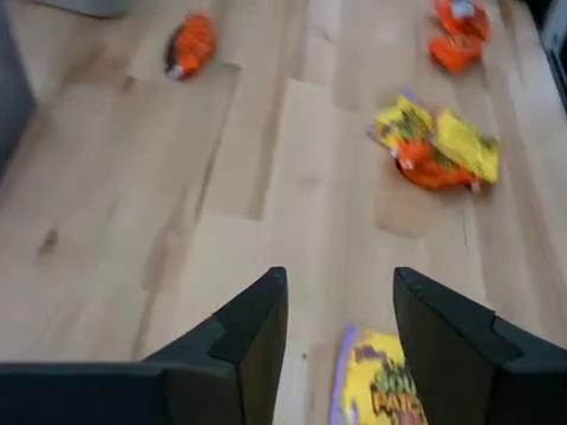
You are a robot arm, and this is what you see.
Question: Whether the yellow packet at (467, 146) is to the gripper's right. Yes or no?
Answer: yes

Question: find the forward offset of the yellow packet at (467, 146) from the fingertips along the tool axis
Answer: Close to 25.5 centimetres.

